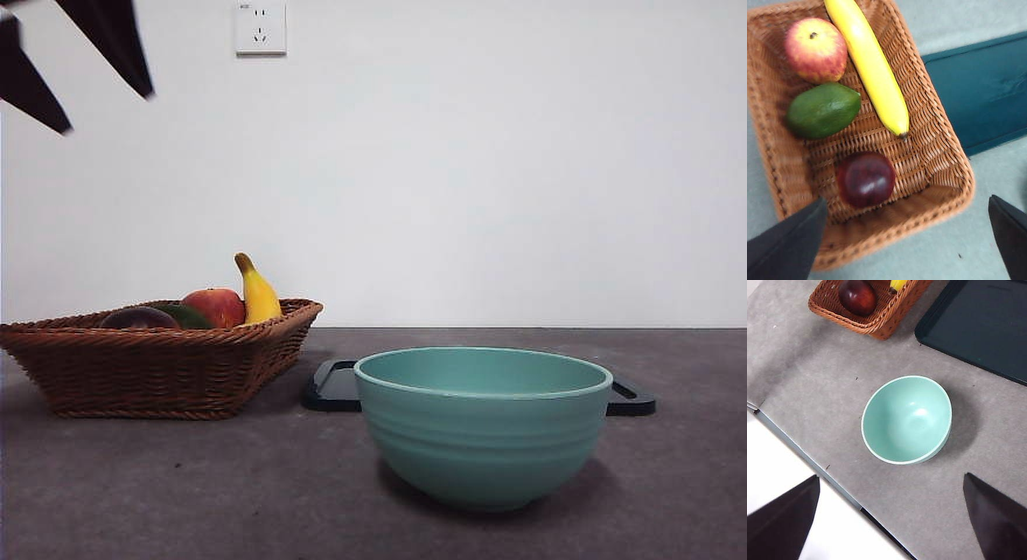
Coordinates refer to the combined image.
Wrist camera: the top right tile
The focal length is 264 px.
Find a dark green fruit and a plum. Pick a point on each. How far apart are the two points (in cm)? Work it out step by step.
Dark green fruit: pixel (823, 109), depth: about 28.2 cm
Plum: pixel (866, 179), depth: about 26.1 cm
Difference across the image: about 8.6 cm
Depth difference = 28.2 - 26.1 = 2.1 cm
Total distance = sqrt(difference across the image^2 + depth difference^2) = sqrt(8.6^2 + 2.1^2) = 8.9 cm
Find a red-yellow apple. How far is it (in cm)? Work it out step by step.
Position in the image: (814, 49)
Edge pixels: (811, 17), (820, 83)
Span in the image = sqrt((820 - 811)^2 + (83 - 17)^2) = 67 px
Actual span: about 7.1 cm
Depth = focal length * actual span / span in the image = 264 * 7.1 / 67 = 28.0 cm
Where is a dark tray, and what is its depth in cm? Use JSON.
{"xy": [1003, 87], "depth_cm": 40.7}
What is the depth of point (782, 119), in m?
0.29
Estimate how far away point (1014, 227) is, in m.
0.10
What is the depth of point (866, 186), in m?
0.26
